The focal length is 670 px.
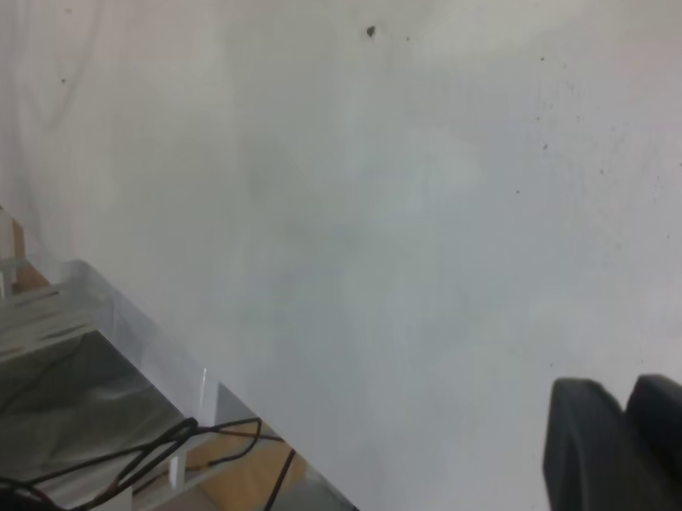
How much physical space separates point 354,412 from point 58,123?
314mm

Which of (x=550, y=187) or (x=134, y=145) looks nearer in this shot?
(x=550, y=187)

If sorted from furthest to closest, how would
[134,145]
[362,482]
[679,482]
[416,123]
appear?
1. [134,145]
2. [362,482]
3. [416,123]
4. [679,482]

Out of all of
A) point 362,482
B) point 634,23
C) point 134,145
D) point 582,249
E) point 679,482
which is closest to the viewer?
point 679,482

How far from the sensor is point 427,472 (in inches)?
12.36

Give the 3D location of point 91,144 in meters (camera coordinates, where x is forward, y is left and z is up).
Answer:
(0.464, 0.170, 0.076)

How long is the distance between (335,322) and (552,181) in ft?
0.45

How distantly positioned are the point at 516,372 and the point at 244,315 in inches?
6.92

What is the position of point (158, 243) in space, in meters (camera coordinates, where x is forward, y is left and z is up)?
(0.436, 0.118, 0.008)

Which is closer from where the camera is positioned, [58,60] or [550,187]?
[550,187]

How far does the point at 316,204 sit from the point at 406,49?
8.8cm

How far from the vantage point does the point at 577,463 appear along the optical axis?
9.6cm

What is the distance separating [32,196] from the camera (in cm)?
56.2

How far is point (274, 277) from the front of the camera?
35.9cm

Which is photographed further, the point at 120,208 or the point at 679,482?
the point at 120,208

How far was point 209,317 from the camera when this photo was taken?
1.364ft

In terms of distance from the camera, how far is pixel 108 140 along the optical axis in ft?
1.47

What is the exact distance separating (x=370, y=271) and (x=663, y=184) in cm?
13.3

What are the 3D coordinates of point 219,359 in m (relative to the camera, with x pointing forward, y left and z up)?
(0.420, 0.076, -0.065)

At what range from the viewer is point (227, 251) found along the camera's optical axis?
1.257 feet

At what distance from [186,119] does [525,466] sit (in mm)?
250

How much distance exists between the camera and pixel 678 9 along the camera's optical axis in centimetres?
19.4

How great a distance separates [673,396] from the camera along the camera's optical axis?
114 mm
